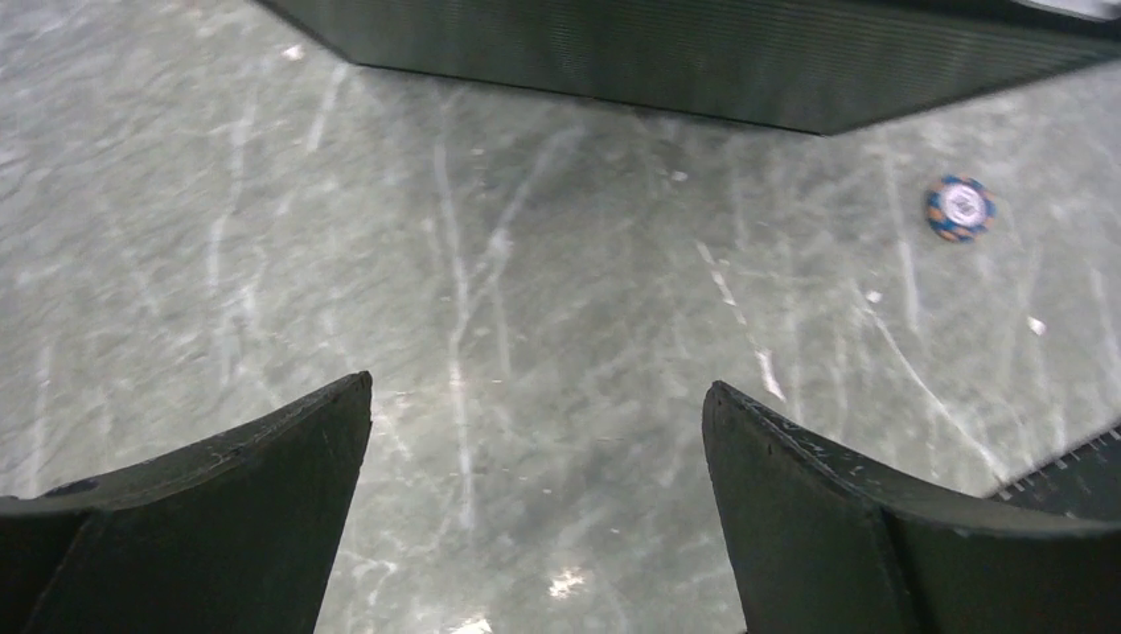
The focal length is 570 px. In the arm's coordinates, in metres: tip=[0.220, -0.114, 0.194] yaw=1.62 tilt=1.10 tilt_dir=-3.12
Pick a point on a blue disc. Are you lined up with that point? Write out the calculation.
Blue disc: at (959, 198)
Going straight down, the gripper lands at: (528, 417)
Offset right in the picture: about 0.270 m
Offset up in the picture: about 0.140 m
Picture right, in the arm's axes = (cos(yaw), sin(yaw)) = (cos(1.62), sin(1.62)) = (-0.049, 0.999)
Picture up, in the arm's axes = (-sin(yaw), cos(yaw)) = (-0.999, -0.049)
Move = offset right * picture right + offset up * picture up = 0.270 * (-0.049, 0.999) + 0.140 * (-0.999, -0.049) = (-0.153, 0.263) m
Goal = tip + move = (0.220, -0.114) + (-0.153, 0.263) = (0.067, 0.149) m
Distance to move = sqrt((-0.153)^2 + 0.263^2) = 0.304 m
Lined up (within 0.02 m)? 0.304 >= 0.02, so no
